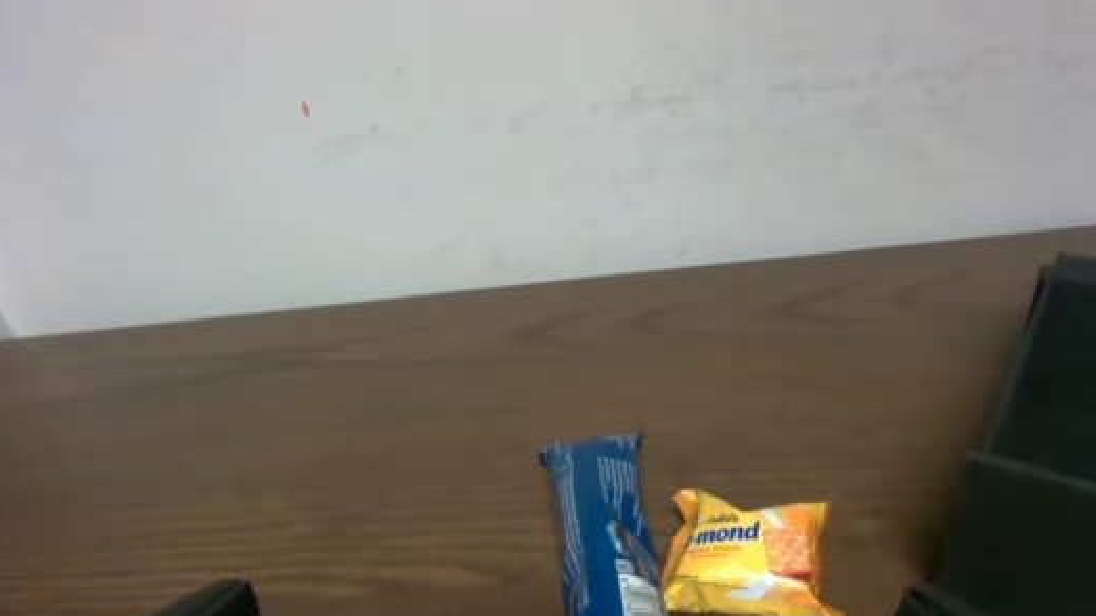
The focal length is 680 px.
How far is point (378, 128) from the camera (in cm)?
55.3
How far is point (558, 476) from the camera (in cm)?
33.8
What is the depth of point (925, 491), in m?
0.339
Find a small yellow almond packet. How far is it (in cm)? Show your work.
Location: (742, 562)
Opposite edges: (671, 552), (819, 564)
Apparent size = √((819 − 671)² + (564 − 552)²) = 148 px
Physical size ≈ 6.1 cm
Depth = focal length × physical size / apparent size = 680 × 6.1 / 148 = 28.0 cm
